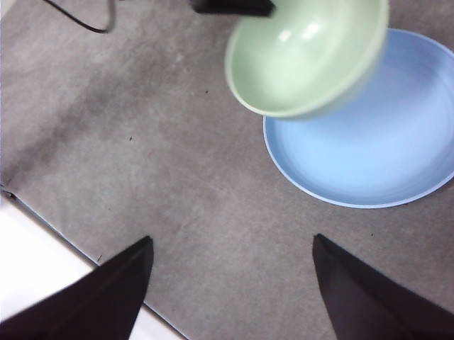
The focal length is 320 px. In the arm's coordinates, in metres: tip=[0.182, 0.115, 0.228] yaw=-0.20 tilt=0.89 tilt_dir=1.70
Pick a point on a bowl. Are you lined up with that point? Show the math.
Bowl: pixel (304, 56)
Spot straight below the gripper: (312, 293)
Offset right in the picture ≈ 0.024 m, ignoring height (the point only appears left of the landing spot because of the viewpoint)
Offset up in the picture ≈ 0.204 m
Picture right, in the arm's axes = (cos(yaw), sin(yaw)) = (cos(-0.20), sin(-0.20)) = (0.980, -0.199)
Picture up, in the arm's axes = (-sin(yaw), cos(yaw)) = (0.199, 0.980)
Move = offset right × picture right + offset up × picture up = 0.024 × (0.980, -0.199) + 0.204 × (0.199, 0.980) = (0.064, 0.195) m
Target = tip + move = (0.182, 0.115) + (0.064, 0.195) = (0.246, 0.310) m
Distance to move = √(0.064² + 0.195²) = 0.205 m
Lined up (within 0.02 m)? 0.205 ≥ 0.02, so no
